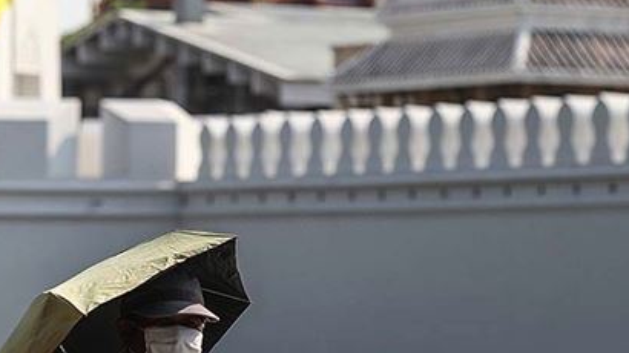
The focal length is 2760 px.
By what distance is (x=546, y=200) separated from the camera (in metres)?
28.0

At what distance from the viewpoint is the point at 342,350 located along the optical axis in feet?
100

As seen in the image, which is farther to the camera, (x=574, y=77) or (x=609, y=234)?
(x=574, y=77)

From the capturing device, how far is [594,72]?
37192 millimetres

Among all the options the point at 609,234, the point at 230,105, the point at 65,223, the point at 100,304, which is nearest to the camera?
the point at 100,304

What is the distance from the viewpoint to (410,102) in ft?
129

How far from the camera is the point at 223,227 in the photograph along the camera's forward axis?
3226 cm

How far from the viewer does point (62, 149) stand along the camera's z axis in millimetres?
32915

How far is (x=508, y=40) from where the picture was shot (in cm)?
3777

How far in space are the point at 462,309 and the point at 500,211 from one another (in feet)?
3.86

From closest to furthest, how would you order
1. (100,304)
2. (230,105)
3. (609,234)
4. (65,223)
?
(100,304) → (609,234) → (65,223) → (230,105)

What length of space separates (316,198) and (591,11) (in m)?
8.38

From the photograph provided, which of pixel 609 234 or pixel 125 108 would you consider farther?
pixel 125 108

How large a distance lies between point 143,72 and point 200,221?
1801cm

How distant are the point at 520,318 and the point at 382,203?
8.19 ft

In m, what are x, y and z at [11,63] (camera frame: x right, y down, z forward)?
(-3.98, -1.48, 36.33)

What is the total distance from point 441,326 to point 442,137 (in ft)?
6.56

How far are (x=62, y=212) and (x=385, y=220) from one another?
4.53 m

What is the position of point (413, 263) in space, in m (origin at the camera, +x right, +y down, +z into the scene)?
(1.06, 0.93, 29.66)

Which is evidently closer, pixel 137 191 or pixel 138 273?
pixel 138 273

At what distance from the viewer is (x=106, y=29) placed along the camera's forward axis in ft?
160

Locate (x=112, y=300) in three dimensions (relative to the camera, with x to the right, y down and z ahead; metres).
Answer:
(-0.42, 0.26, 5.84)

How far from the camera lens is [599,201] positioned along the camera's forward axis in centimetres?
2739
